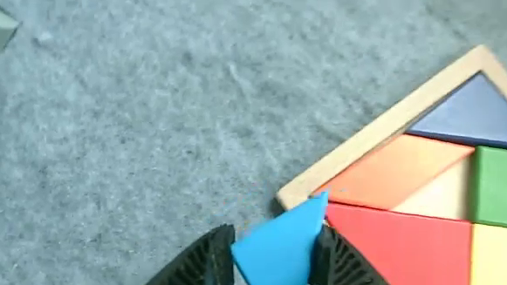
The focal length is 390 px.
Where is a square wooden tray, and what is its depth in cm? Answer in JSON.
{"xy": [384, 120], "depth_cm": 17.8}
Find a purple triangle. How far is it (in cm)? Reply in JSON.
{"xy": [484, 115], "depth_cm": 18.0}
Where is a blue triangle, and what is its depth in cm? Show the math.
Location: (277, 259)
Opposite edges: (232, 253), (309, 272)
Size in pixels = sqrt((309 - 232)^2 + (272 - 253)^2) = 79 px
True size ≈ 2.4 cm
Depth = focal length * true size / size in pixels = 390 * 2.4 / 79 = 11.8 cm
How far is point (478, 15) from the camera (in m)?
0.201
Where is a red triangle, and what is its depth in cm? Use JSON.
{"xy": [410, 252], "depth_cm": 16.4}
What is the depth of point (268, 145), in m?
0.180
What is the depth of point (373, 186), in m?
0.170
